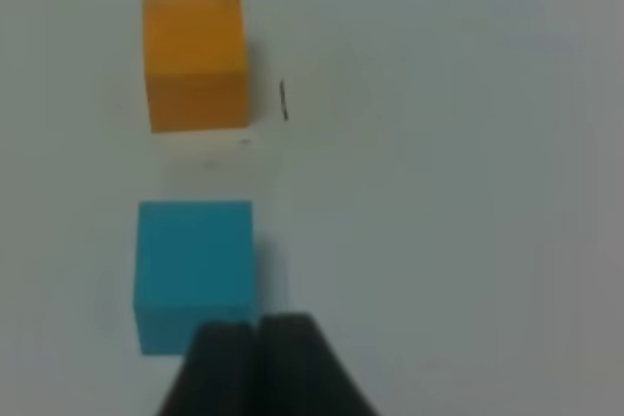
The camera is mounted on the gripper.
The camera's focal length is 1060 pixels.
**How far must the fingertips go to be at the orange block at 197,74? Round it. Tell me briefly.**
Estimated at 11in.

**Quick check: fingertips to the blue block at 194,243, along the approach axis, how far? Round it. Tell me briefly.**
9in or so.

